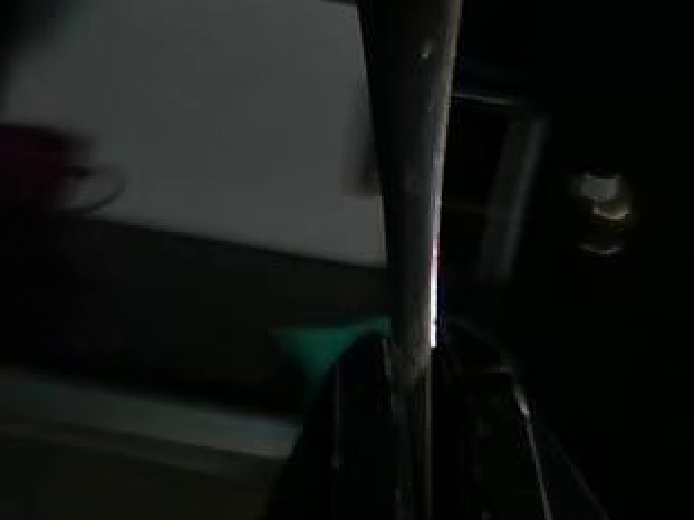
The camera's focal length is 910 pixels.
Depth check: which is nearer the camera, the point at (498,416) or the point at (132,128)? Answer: the point at (498,416)
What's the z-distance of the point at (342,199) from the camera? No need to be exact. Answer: about 23 inches
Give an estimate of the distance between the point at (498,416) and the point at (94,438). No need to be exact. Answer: about 14 inches
